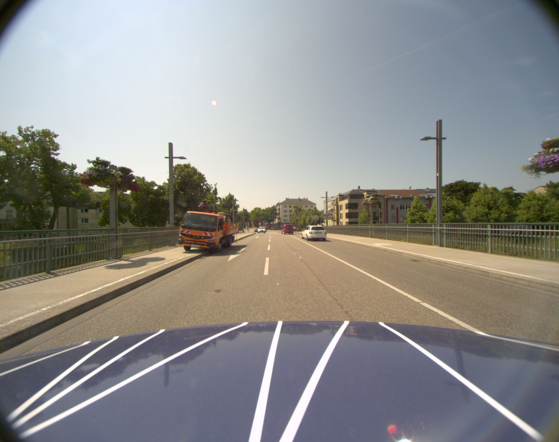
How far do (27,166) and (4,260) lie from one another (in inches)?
1826

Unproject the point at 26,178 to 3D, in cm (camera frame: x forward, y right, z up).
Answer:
(2956, -3825, 672)

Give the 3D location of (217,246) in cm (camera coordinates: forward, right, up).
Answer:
(1069, -342, -128)

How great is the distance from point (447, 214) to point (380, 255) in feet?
105

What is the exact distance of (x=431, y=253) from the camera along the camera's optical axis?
9.56 metres

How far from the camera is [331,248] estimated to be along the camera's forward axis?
43.5 ft

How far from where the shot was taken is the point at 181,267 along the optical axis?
754 cm

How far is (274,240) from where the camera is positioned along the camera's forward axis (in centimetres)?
2043

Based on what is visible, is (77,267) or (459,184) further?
(459,184)

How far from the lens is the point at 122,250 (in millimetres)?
8930

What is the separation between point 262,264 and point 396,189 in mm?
67418

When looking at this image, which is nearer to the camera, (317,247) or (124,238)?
(124,238)

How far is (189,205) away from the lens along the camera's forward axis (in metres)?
43.0

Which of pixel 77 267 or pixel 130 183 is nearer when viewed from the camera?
pixel 77 267

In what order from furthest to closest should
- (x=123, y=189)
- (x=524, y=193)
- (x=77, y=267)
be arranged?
(x=524, y=193) > (x=123, y=189) > (x=77, y=267)

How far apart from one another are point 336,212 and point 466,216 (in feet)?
111

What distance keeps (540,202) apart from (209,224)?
51913mm

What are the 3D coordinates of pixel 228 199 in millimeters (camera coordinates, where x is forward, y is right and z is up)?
(44549, -11856, 5314)

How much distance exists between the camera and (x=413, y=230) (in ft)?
42.3

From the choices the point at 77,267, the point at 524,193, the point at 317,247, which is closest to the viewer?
the point at 77,267

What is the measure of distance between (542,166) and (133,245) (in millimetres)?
16277

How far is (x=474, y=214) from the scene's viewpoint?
34959mm

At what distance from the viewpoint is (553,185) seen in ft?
126
